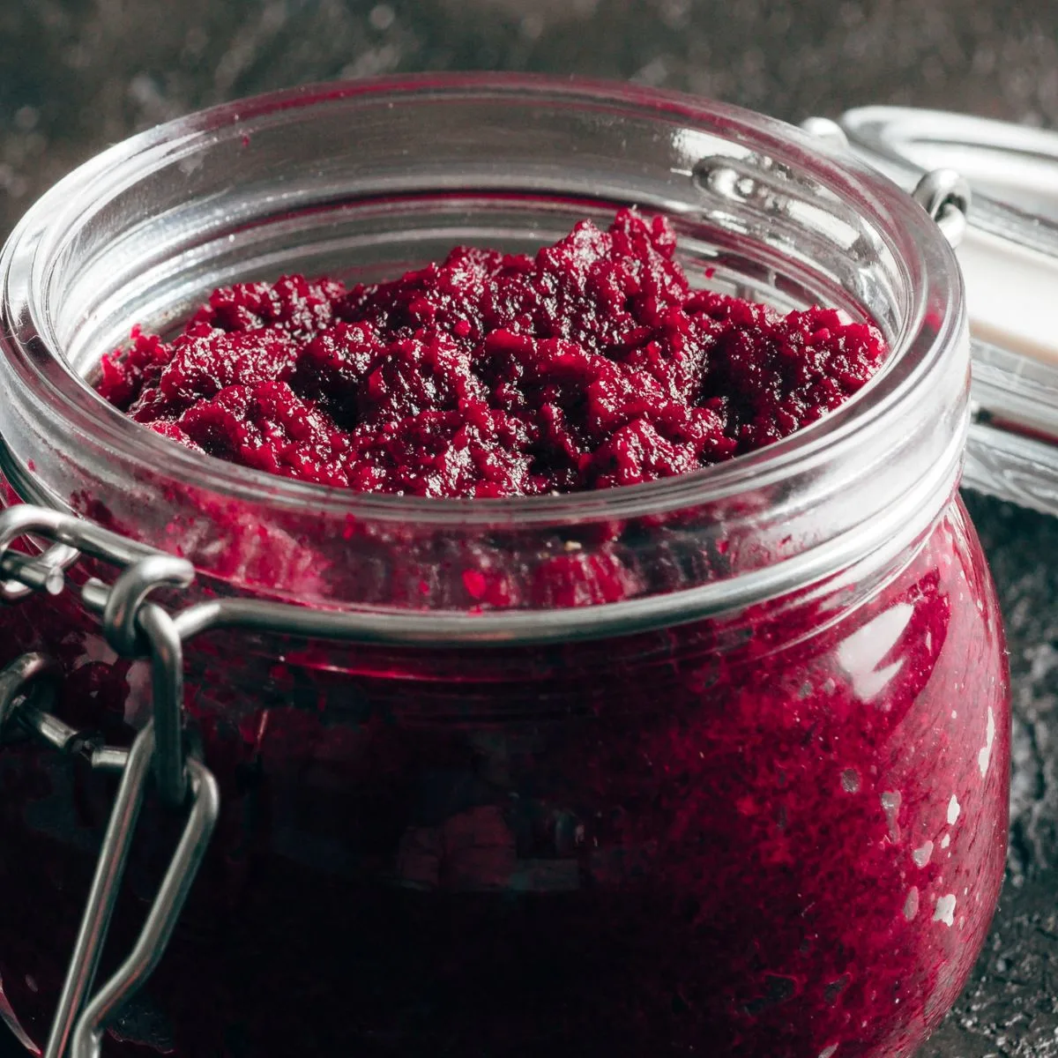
Query: What's the end-to-end length of the coarse red puree at <495, 374>, in cm? Roughly is fine. Leave out the unit.
Result: 8
Query: The coarse red puree at <495, 374> is how far from the camera, in cm? Roughly is fine. Leave out the unit.
Result: 24
